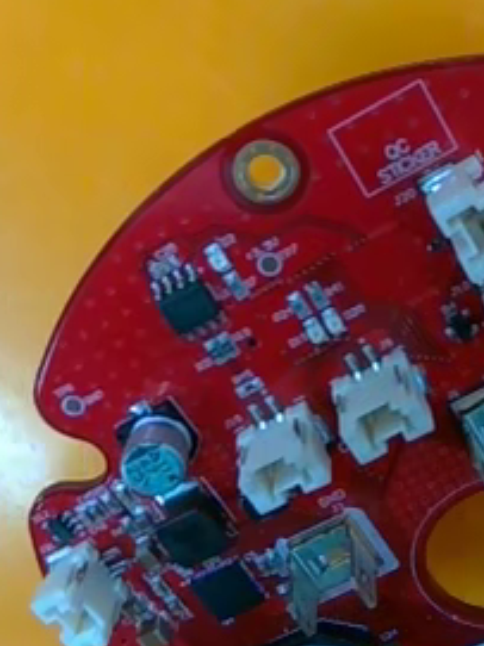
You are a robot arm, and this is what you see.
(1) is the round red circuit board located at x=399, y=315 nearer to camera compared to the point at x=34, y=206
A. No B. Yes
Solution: B. Yes
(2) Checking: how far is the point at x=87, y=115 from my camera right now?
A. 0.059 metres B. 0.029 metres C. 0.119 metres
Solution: C. 0.119 metres
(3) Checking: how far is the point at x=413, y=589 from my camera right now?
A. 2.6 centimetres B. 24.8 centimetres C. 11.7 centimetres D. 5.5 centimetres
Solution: C. 11.7 centimetres
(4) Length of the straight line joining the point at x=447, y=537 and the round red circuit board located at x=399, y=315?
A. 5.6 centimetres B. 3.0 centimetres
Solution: B. 3.0 centimetres
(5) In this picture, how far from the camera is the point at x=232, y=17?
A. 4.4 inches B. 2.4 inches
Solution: A. 4.4 inches
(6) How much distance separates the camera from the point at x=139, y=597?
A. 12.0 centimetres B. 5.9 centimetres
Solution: A. 12.0 centimetres
